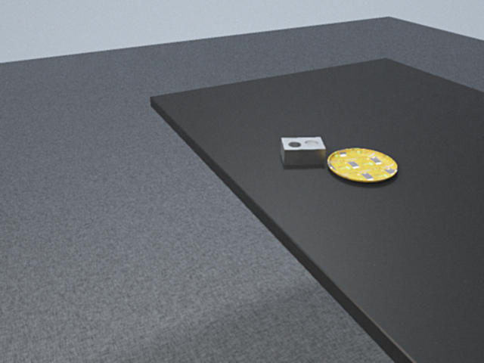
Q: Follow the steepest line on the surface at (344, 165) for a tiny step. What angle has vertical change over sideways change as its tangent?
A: Roughly 0°
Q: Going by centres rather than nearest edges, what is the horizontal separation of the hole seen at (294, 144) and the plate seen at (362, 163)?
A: Roughly 13.5cm
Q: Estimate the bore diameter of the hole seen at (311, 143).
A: Roughly 2.7cm
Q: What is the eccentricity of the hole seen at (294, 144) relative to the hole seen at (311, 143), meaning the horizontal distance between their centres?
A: Roughly 3.6cm
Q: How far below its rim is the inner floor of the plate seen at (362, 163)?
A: Roughly 0.9cm
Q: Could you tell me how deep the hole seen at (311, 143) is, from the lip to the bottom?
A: Roughly 0.3cm
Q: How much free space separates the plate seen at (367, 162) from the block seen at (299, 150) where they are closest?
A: Roughly 0.7cm
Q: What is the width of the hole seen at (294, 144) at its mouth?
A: Roughly 2.7cm
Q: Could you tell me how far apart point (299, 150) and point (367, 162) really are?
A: Roughly 14.1cm
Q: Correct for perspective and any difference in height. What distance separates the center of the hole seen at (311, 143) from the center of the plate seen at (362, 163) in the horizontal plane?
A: Roughly 10.5cm
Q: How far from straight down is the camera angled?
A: Roughly 60°
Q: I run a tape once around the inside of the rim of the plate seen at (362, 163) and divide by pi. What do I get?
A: Roughly 12.8cm
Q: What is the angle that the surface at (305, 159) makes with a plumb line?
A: Roughly 0°
